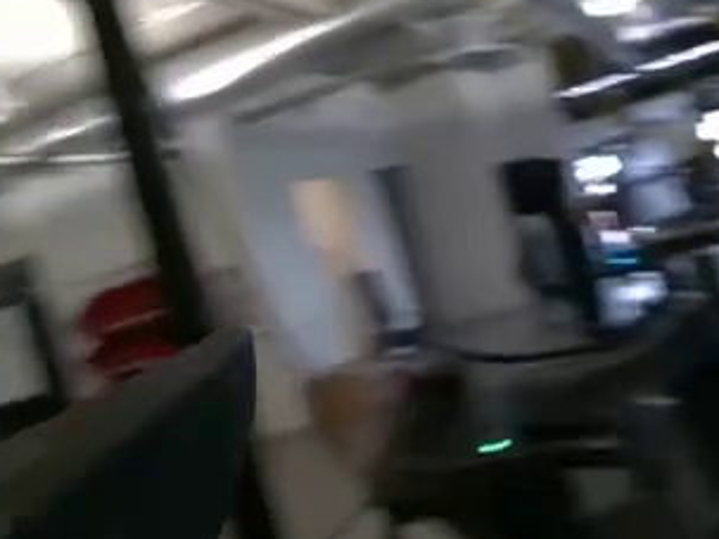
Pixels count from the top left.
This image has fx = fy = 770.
Measured from the camera, the closer of the spot at pixel (504,438) and the spot at pixel (43,457) is the spot at pixel (43,457).
Depth-wise, of the spot at pixel (304,419) and the spot at pixel (188,478), the nearer is the spot at pixel (188,478).
Behind the spot at pixel (207,514), at a greater camera distance, sits the spot at pixel (245,533), by 55 centimetres.
